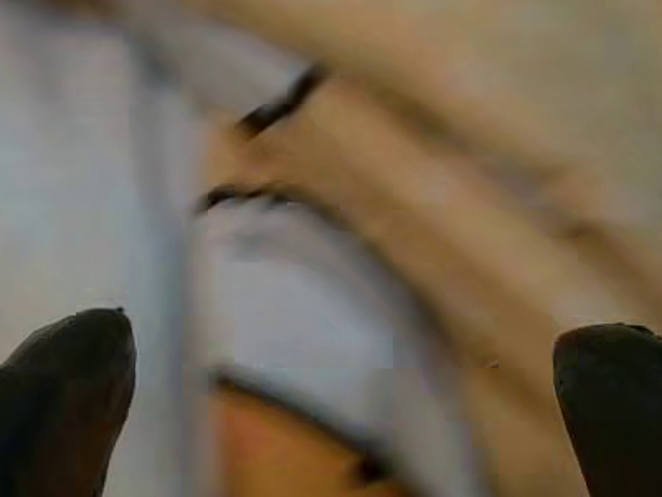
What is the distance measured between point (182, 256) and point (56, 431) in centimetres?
11.0

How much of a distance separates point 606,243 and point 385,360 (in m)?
0.058

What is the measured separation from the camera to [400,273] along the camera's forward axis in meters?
0.169

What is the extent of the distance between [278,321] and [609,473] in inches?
3.89

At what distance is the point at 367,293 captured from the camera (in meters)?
0.173

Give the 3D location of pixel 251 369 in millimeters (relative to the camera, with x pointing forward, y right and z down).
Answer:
(164, -20, 30)

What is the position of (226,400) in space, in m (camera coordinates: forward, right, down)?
(0.161, -0.025, 0.037)

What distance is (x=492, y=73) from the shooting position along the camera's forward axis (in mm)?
166

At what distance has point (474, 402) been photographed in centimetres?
16.4

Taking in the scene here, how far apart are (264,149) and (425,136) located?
0.145ft

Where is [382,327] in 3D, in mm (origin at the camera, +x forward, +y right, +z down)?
(171, 13, 20)

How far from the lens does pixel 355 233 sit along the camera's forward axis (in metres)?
0.175

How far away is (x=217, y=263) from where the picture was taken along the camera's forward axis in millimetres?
176

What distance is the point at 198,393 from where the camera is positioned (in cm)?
16.1

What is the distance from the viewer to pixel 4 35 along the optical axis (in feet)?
0.693

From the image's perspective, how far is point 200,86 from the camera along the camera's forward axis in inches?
7.54

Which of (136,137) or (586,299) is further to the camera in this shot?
(136,137)

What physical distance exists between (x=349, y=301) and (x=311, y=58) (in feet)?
0.204

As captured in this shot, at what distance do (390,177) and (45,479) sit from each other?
115 millimetres
